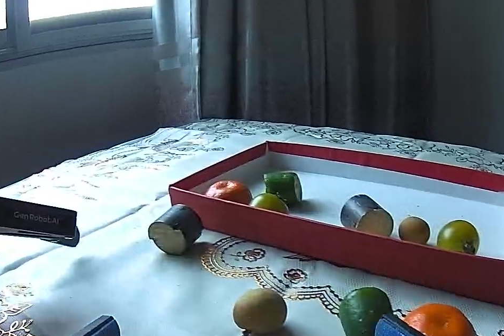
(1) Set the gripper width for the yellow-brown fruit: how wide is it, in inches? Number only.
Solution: 1.2
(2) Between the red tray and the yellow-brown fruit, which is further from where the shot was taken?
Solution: red tray
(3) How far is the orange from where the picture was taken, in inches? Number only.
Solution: 6.9
